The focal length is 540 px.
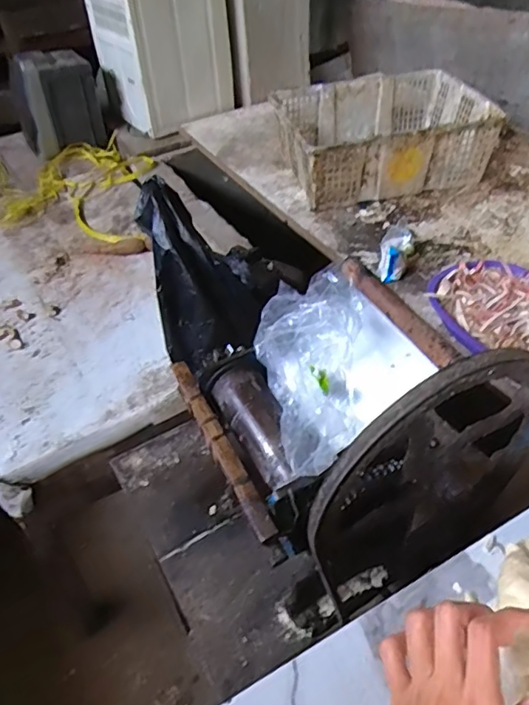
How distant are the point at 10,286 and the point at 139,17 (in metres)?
0.808

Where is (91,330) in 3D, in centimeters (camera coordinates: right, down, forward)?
(-32.9, -4.2, 102.8)

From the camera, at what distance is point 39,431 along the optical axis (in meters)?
0.859

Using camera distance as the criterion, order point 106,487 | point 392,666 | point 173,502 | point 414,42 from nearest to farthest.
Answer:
point 392,666
point 173,502
point 106,487
point 414,42

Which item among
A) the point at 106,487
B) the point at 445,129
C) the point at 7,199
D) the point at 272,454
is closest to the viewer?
the point at 272,454

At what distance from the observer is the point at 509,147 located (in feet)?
4.591

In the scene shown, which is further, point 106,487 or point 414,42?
point 414,42

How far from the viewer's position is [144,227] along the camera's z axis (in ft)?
2.845

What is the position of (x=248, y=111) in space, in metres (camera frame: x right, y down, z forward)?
(-0.050, -0.753, 1.660)

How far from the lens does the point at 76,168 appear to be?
1.489 m

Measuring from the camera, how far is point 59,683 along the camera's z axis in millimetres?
1168

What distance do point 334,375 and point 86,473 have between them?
1.694 ft

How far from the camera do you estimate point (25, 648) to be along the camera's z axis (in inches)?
48.99

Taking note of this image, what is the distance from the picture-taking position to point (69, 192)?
56.08 inches

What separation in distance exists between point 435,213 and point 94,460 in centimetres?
87.2

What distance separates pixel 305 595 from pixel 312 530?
0.757 feet

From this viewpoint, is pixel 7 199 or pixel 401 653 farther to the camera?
pixel 7 199

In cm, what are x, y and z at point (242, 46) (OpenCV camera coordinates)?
(-6.3, -87.9, 151.7)

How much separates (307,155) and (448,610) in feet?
3.156

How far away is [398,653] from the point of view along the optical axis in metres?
0.339

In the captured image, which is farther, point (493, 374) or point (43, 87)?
point (43, 87)

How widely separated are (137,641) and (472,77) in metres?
1.704

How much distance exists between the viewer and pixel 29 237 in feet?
4.124
